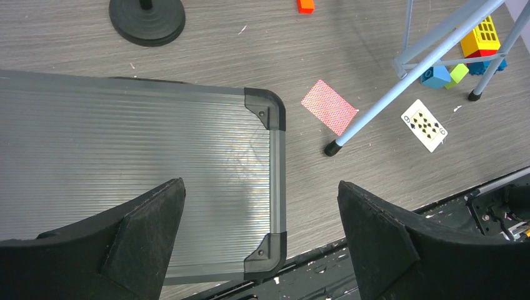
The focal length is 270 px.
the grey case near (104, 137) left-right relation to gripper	Left
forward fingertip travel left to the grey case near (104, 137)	9.6 cm
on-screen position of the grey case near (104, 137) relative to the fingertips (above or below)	Above
